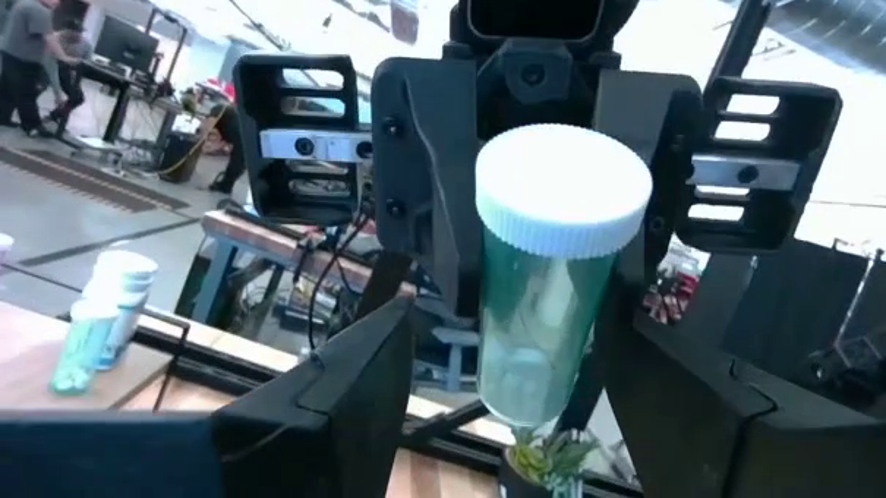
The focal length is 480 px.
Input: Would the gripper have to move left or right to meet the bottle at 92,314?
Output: Left.
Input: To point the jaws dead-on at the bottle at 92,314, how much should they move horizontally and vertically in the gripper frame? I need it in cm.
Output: 27.5 cm to the left, 10.6 cm down.
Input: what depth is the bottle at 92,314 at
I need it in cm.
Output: 32.7 cm.
